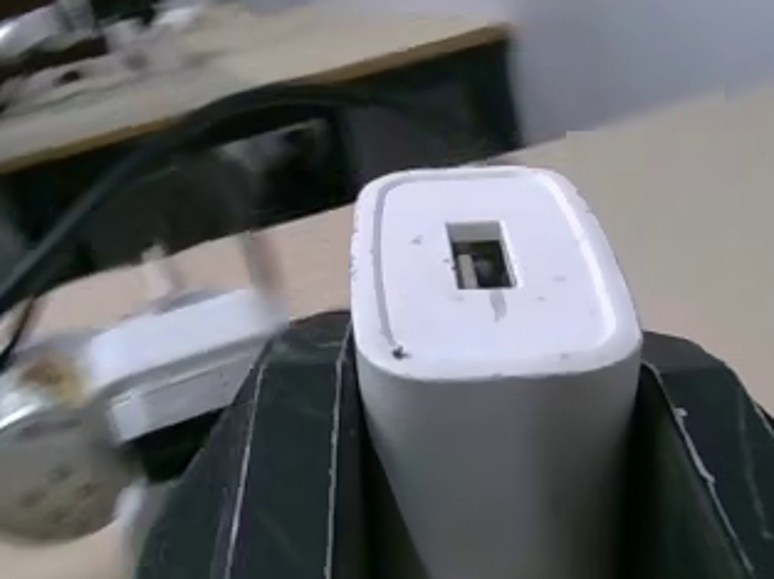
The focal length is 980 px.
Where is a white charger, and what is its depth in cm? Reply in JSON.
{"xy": [498, 337], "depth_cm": 7.2}
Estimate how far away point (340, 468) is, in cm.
6.7
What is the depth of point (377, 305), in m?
0.076
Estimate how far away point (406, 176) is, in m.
0.096
